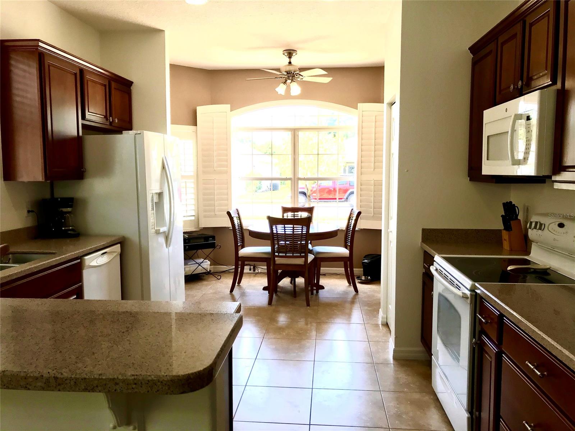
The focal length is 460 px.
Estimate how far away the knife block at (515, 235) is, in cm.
319.7
